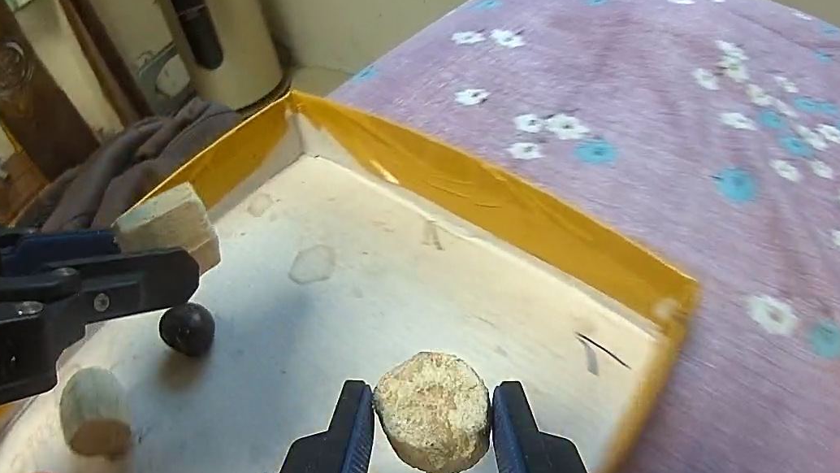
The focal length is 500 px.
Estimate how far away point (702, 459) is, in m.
0.157
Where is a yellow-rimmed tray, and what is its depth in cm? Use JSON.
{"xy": [512, 204], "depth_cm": 20.6}
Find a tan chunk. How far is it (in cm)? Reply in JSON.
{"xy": [432, 423], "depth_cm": 11.5}
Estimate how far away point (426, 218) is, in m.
0.242
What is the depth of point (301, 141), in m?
0.277
